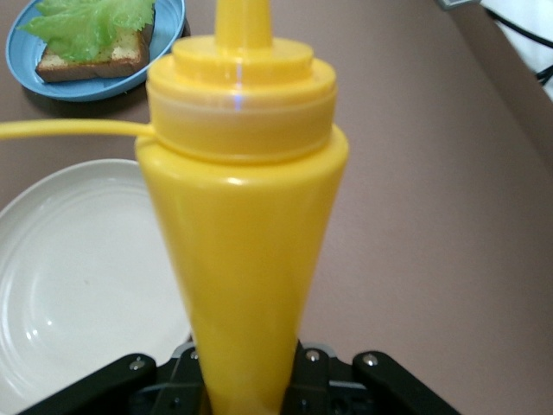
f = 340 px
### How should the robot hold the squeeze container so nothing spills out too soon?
Grip it firmly but gently, without squeezing its soft sides until the nozzle is over the target.

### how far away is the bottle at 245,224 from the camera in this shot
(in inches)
2.7

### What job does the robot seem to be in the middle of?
Making a sandwich

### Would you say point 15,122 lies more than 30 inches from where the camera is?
no

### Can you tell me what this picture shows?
A black gripper holds a yellow squeeze bottle over a brownish table with an empty whitish plate and a blue plate of bread topped with lettuce.

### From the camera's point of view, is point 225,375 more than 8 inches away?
no

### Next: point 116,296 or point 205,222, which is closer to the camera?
point 205,222

